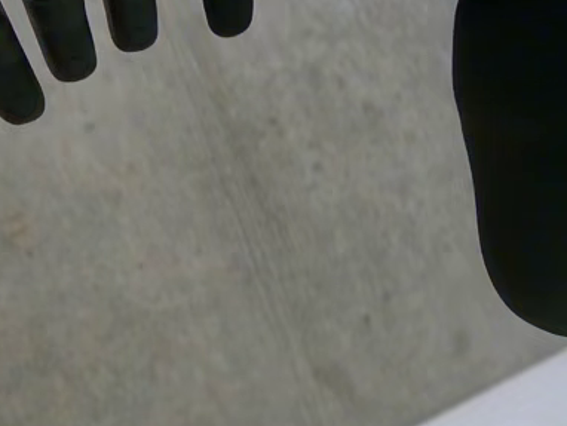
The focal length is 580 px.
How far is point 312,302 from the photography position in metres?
0.722

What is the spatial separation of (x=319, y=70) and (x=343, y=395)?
40.9 cm

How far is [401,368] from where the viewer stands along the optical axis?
749mm

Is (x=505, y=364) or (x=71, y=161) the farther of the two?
(x=505, y=364)

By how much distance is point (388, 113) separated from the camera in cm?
77.4

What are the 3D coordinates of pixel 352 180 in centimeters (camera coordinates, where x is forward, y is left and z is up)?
(75.1, -8.6, 4.1)

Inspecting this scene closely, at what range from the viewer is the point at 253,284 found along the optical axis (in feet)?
2.302

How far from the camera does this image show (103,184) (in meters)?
0.659

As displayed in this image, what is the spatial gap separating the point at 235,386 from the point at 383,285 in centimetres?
22.7

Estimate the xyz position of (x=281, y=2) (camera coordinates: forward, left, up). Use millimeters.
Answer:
(743, 4, 265)

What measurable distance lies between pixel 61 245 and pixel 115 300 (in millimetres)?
87

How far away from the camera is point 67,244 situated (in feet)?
2.108

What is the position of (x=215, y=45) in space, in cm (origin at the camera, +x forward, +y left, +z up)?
(71.3, 8.3, 20.4)

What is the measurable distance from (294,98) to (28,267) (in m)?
0.376

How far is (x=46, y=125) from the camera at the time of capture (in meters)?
0.647

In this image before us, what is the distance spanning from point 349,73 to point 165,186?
0.916 feet

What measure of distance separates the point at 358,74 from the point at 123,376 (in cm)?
47.3

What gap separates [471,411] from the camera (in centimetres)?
73.1

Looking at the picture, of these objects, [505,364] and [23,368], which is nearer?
[23,368]

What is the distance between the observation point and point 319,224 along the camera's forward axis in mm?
733
